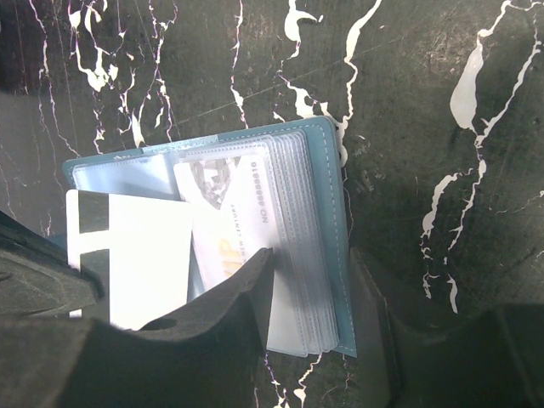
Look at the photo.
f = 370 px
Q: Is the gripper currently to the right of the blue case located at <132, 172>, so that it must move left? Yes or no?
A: yes
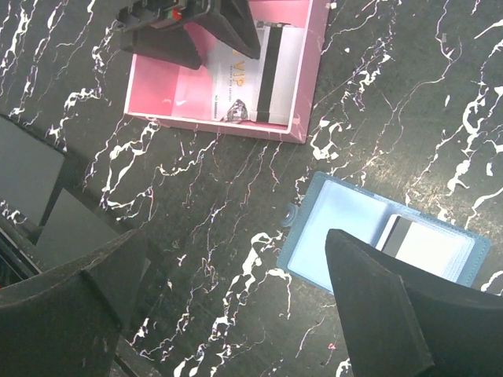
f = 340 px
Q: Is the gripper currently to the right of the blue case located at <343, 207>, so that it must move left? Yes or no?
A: no
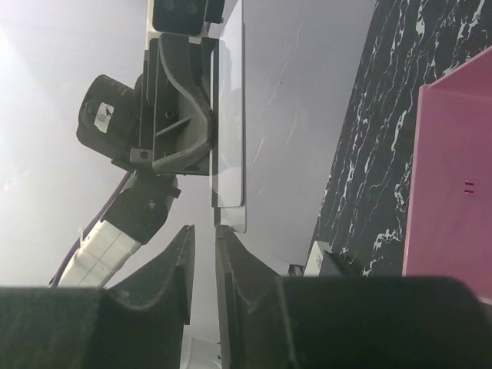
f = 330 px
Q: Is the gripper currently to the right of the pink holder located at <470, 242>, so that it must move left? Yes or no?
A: no
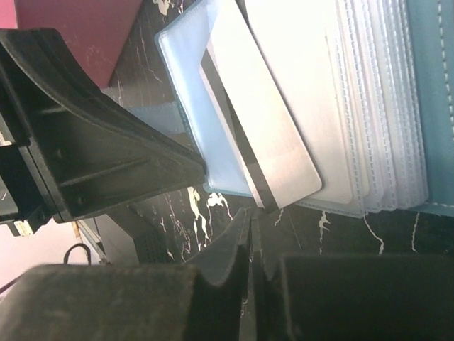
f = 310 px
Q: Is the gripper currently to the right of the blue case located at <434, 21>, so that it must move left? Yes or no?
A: no
